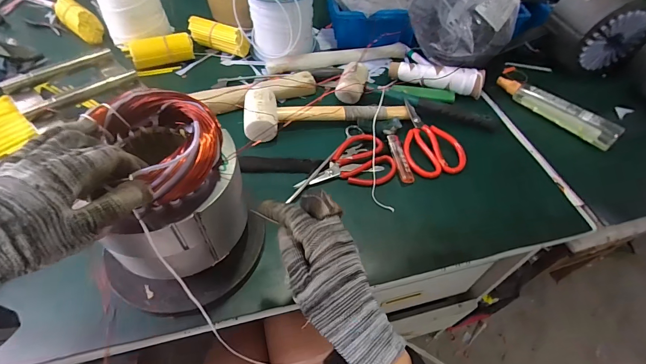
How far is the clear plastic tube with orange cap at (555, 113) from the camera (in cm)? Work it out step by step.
Opposite edges: (496, 80), (616, 140)
Actual size ≈ 24.8 cm
Size in pixels = √((616 − 496)² + (140 − 80)²) = 134 px
Focal length ≈ 330 px
Distance from the camera = focal length × actual size / size in pixels = 330 × 24.8 / 134 = 61.1 cm
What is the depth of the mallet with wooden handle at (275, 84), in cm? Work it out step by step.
Opposite edges: (201, 102), (315, 79)
Actual size ≈ 21.0 cm
Size in pixels = √((315 − 201)² + (102 − 79)²) = 116 px
Distance from the camera = focal length × actual size / size in pixels = 330 × 21.0 / 116 = 59.7 cm
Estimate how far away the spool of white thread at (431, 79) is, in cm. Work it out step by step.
Opposite edges: (388, 67), (483, 85)
Actual size ≈ 18.5 cm
Size in pixels = √((483 − 388)² + (85 − 67)²) = 97 px
Distance from the camera = focal length × actual size / size in pixels = 330 × 18.5 / 97 = 62.9 cm
